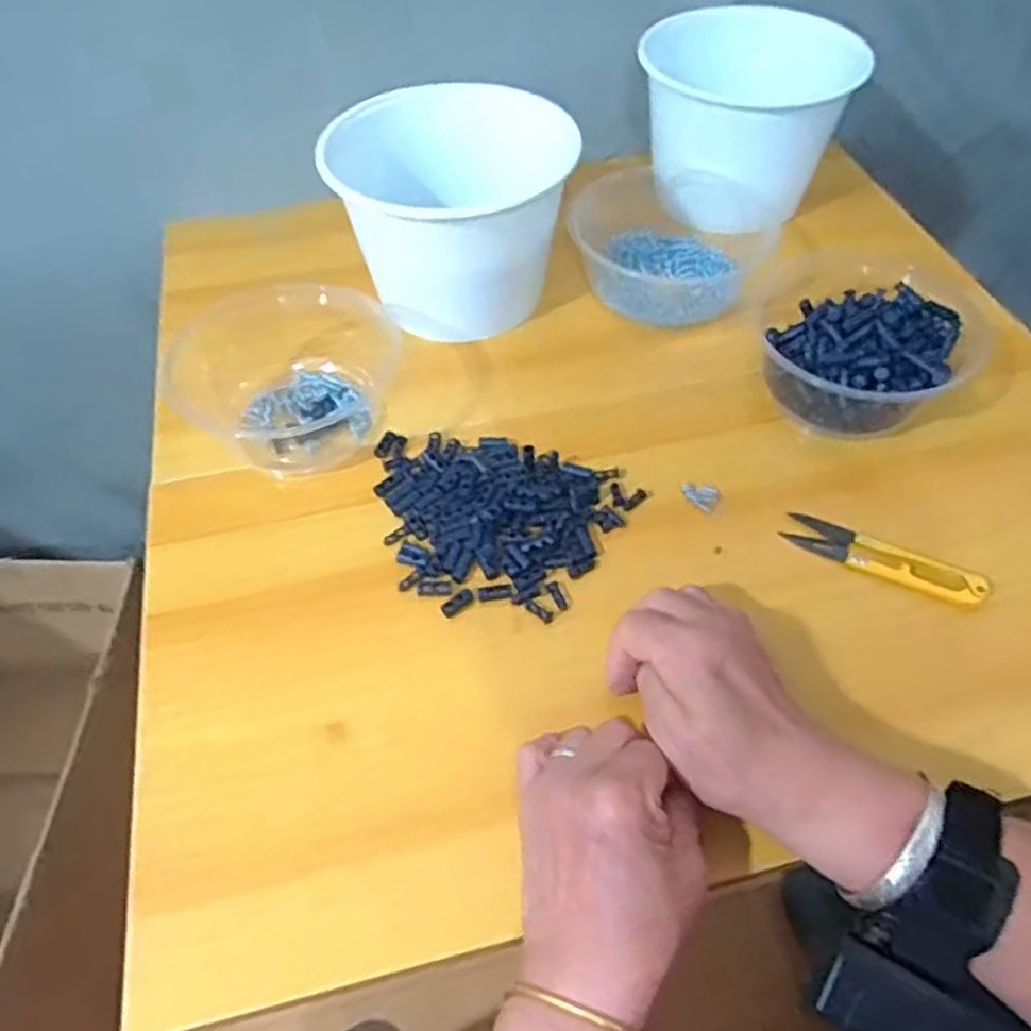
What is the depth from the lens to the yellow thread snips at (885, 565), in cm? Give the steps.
Edges: (782, 531), (984, 601)
True size parallel to the image plane ≈ 11.6 cm
Size in pixels = √((984 - 782)² + (601 - 531)²) = 214 px
Focal length ≈ 800 px
Distance = focal length × true size / size in pixels = 800 × 11.6 / 214 = 43.4 cm
